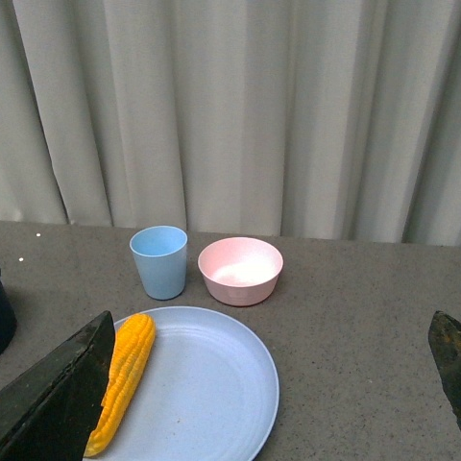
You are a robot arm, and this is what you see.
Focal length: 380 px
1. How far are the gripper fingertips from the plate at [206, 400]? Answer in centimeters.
around 33.0 centimeters
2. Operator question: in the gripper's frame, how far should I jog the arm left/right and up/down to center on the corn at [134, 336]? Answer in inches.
4.5 inches to the left, 9.2 inches down
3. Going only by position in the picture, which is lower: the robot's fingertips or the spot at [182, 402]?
the spot at [182, 402]
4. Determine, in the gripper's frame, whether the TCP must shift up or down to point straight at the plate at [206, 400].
down
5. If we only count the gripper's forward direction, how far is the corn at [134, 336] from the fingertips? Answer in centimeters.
around 22.8 centimeters
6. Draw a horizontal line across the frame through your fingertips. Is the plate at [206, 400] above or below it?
below
